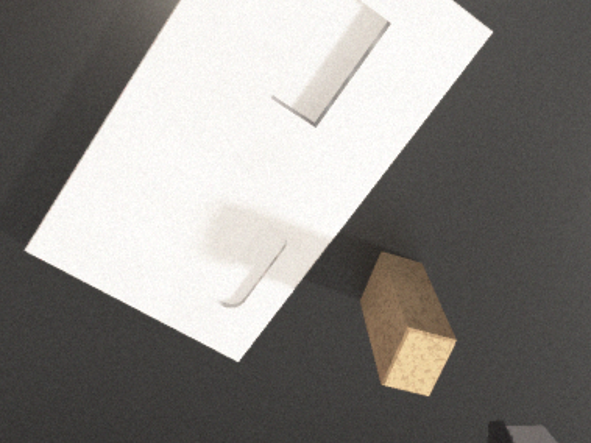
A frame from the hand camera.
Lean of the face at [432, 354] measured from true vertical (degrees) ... 90
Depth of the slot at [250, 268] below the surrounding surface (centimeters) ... 0.3
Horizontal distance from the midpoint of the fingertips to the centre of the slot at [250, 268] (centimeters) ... 4.2
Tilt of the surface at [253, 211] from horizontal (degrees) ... 0
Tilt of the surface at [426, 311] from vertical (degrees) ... 0
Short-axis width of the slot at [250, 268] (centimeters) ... 1.2
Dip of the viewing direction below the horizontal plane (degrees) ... 65
